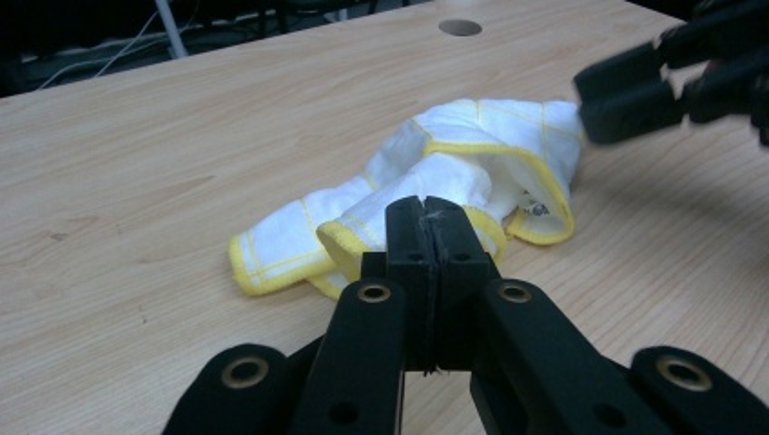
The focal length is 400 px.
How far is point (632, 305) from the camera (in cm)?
20.5
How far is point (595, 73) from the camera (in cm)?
20.9
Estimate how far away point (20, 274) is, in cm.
21.4
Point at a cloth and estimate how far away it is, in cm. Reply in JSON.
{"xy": [485, 153], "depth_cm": 19.3}
